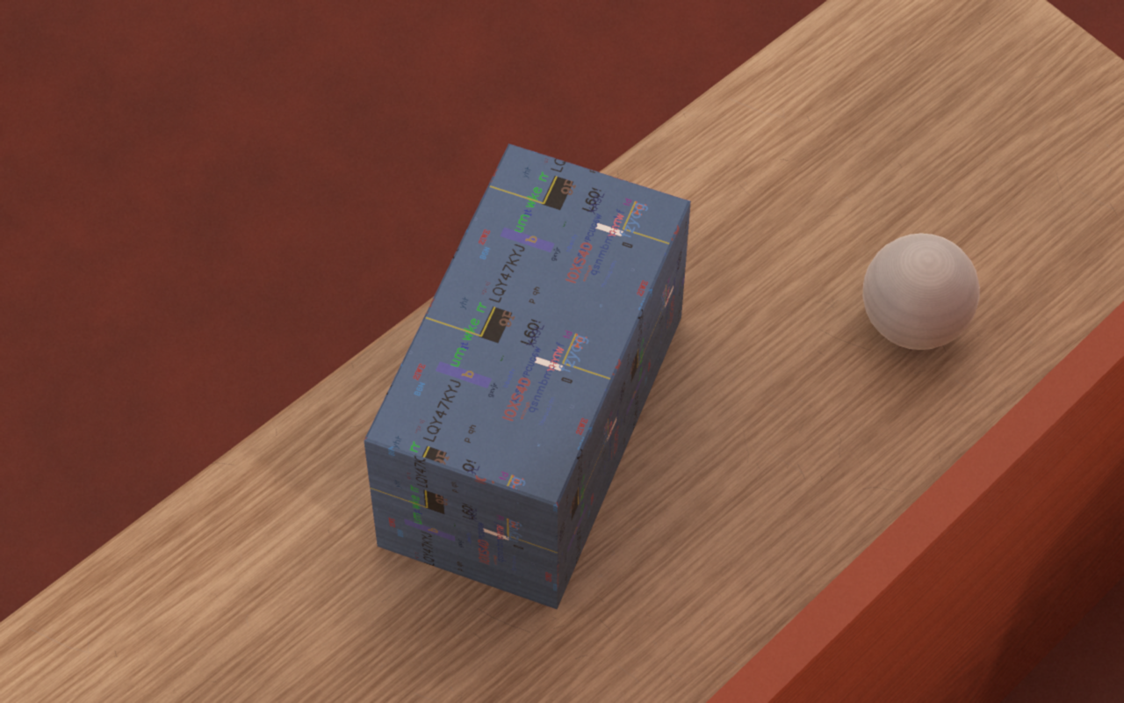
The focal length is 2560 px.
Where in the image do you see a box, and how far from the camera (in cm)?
[529, 375], 79.8 cm

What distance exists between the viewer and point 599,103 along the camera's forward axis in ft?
6.316

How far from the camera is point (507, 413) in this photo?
31.14 inches

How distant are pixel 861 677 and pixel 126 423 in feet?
3.939

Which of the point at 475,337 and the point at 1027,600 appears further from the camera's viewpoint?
the point at 475,337

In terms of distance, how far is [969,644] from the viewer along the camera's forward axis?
717 mm

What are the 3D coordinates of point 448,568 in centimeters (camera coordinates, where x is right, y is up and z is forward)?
(-3.7, -7.2, 84.1)

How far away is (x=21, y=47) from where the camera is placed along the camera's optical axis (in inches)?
76.82

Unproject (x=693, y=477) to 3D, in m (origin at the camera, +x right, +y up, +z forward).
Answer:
(0.044, -0.043, 0.863)

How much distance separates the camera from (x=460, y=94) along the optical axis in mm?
1929

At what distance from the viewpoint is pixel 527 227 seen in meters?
0.827

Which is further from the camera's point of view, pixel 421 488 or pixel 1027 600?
pixel 421 488

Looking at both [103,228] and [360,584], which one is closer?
[360,584]

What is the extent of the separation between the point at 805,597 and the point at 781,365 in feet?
0.293

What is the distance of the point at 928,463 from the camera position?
86.6cm

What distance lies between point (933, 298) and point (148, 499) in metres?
0.986

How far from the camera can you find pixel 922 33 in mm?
962

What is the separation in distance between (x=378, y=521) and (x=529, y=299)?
8.9 centimetres
